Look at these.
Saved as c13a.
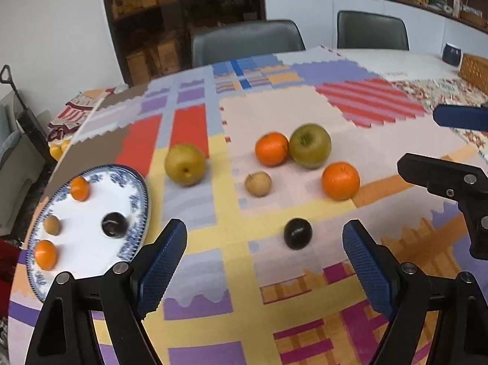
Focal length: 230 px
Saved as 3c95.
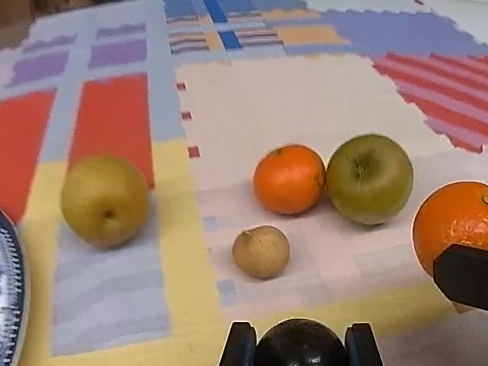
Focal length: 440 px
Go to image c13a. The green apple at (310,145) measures 4.7 centimeters across.
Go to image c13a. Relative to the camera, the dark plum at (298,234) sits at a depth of 18.2 centimeters.
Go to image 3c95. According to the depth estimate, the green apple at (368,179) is 22.9 centimeters from the camera.
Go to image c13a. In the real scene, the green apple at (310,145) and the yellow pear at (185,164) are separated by 13.6 centimeters, point to point.
